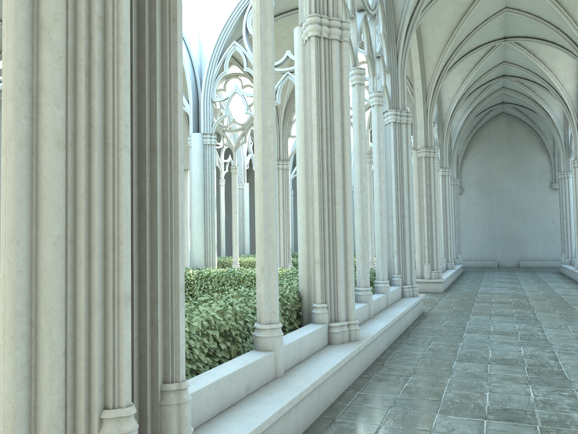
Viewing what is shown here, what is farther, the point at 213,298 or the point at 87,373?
the point at 213,298

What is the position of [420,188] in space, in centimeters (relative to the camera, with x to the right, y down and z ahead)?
(376, -82, 1436)

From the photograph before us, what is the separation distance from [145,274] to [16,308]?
2.03 feet

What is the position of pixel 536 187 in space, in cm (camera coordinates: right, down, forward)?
(1222, -144, 2472)

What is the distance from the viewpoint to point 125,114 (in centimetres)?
222

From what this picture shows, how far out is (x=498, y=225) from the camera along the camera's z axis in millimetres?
25328

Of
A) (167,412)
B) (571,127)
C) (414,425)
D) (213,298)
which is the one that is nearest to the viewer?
(167,412)

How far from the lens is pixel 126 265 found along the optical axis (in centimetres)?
220

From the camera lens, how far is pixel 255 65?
441 centimetres

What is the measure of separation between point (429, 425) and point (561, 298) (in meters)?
9.67

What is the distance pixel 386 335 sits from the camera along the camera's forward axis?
6.91m

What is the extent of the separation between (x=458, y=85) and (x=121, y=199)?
57.5 feet

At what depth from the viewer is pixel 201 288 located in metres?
10.6

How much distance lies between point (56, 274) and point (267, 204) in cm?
237

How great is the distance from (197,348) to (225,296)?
6.22 ft

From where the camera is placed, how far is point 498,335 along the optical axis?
768cm

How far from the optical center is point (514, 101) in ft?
73.9

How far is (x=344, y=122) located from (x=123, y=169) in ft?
13.0

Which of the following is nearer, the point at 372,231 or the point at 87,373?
the point at 87,373

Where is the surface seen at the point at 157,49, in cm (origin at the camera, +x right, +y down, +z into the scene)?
(-68, -86, 258)

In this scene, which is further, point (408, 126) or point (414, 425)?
point (408, 126)

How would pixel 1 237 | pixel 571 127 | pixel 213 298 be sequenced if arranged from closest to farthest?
pixel 1 237 < pixel 213 298 < pixel 571 127

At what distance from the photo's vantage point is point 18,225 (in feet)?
6.72
